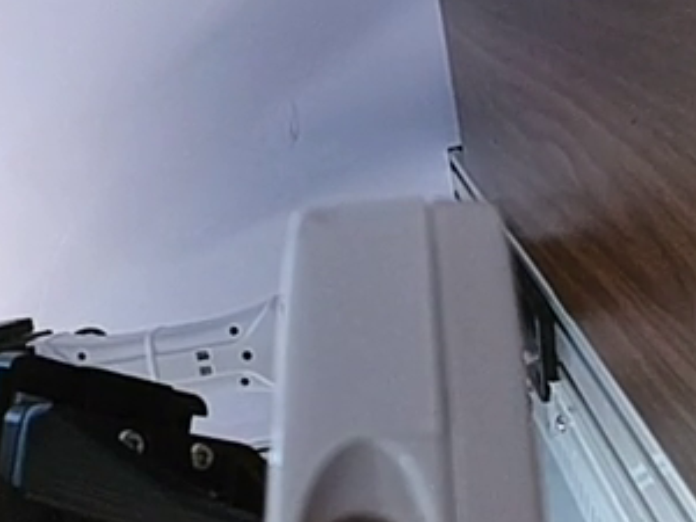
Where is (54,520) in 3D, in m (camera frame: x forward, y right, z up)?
(0.165, -0.067, -0.059)

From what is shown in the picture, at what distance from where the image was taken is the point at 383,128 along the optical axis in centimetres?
69.7

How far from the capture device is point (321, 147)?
70.3 cm

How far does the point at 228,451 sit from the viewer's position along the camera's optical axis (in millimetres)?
192

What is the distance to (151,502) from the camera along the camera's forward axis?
0.147 meters

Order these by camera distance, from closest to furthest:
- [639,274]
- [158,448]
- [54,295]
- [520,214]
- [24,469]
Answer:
1. [24,469]
2. [158,448]
3. [639,274]
4. [520,214]
5. [54,295]

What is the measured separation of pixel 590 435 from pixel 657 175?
200 millimetres

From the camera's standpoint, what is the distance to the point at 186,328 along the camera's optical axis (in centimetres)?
51.5

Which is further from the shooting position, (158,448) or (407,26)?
(407,26)

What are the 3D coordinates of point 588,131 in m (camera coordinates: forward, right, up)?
(0.316, 0.100, 0.054)

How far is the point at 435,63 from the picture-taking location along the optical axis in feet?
2.202

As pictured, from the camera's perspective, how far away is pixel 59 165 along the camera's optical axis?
707 mm

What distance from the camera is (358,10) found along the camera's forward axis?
0.652m

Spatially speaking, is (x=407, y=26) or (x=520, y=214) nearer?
(x=520, y=214)

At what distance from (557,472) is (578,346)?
0.130 m

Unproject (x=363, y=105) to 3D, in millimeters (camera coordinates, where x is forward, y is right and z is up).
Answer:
(687, 13, 137)

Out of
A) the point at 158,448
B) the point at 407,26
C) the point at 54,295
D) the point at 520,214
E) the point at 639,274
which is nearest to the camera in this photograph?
the point at 158,448

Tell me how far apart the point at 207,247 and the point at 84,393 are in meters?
0.552

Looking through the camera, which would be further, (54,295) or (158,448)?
(54,295)

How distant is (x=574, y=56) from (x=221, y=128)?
0.437 m

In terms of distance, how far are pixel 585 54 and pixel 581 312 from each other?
14.5cm

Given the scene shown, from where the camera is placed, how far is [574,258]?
38.0cm

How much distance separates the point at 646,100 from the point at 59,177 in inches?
23.53
